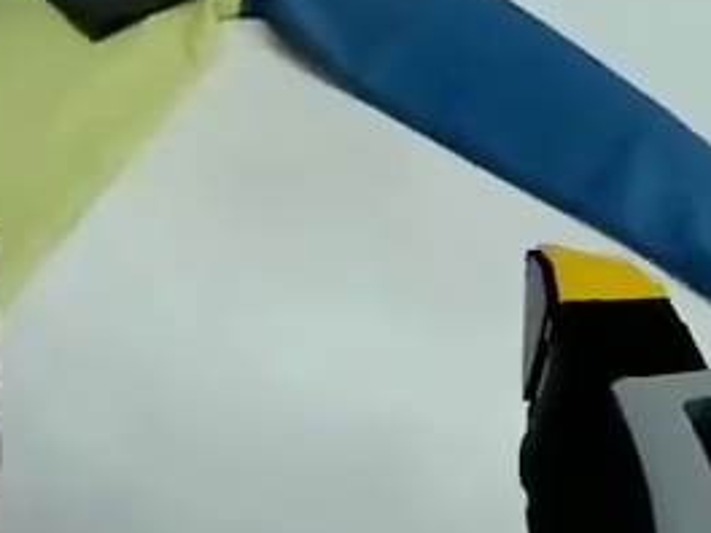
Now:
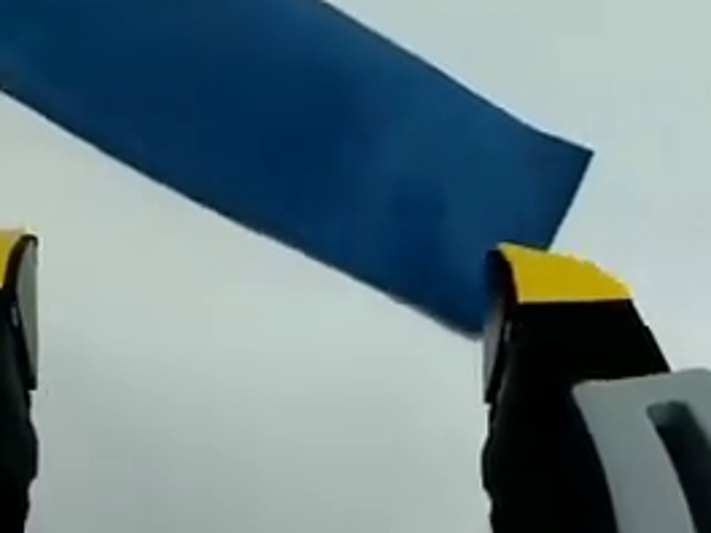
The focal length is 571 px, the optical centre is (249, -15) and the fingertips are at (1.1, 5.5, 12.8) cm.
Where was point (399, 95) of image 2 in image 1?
[643, 126]
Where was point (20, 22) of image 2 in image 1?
[377, 49]
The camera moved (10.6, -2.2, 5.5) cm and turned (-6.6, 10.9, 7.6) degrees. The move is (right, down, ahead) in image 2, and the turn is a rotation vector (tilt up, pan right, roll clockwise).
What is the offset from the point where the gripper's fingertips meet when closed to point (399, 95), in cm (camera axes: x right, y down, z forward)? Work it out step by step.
In image 1: (643, 126)
Lens distortion: too large to triangulate
Depth by eye ≈ 21.2 cm
Right of the camera ≈ 5.8 cm
Down from the camera ≈ 4.3 cm
Offset = (right, down, depth) − fingertips = (5.8, 4.3, 21.2) − (1.1, 5.5, 12.8) = (4.7, -1.2, 8.4) cm
Would closing now pinch that exact spot? no
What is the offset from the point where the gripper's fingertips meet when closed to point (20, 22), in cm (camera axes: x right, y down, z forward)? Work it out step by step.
In image 1: (377, 49)
Lens distortion: small
With the camera's turn undone = (377, 49) rotated by (6.6, -10.9, -7.6) degrees = (269, -28)
Parallax in x = 269 − 20 = 249 px
Pixels from centre = 269 − 249 = 20 px
Depth = (focal length × move right − pixels from centre × move ahead) / parallax = (571 × 10.6 − 20 × 5.5) / 249 = (6052.6 − 110) / 249 = 5942.6 / 249 = 23.9 cm
Right of the camera ≈ -10.2 cm
Down from the camera ≈ 1.7 cm
Offset = (right, down, depth) − fingertips = (-10.2, 1.7, 23.9) − (1.1, 5.5, 12.8) = (-11.3, -3.8, 11.1) cm
Would closing now pinch that exact spot? no
